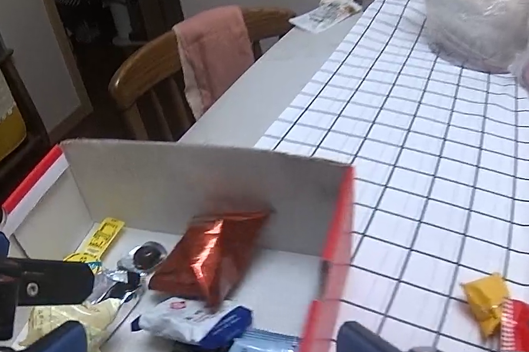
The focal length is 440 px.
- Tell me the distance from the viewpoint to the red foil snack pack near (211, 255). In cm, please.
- 34.1 centimeters
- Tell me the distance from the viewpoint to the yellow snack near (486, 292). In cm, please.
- 30.1 centimeters
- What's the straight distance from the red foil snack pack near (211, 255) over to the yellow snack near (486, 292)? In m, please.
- 0.227 meters
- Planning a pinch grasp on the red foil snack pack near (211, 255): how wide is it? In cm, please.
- 6.0 centimeters
